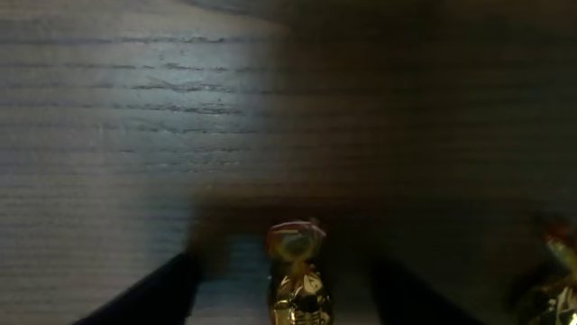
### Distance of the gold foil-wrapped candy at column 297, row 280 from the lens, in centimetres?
about 8.5 centimetres

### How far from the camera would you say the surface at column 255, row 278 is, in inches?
about 3.0 inches

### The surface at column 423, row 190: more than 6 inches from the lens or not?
no

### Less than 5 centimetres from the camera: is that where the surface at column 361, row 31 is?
no

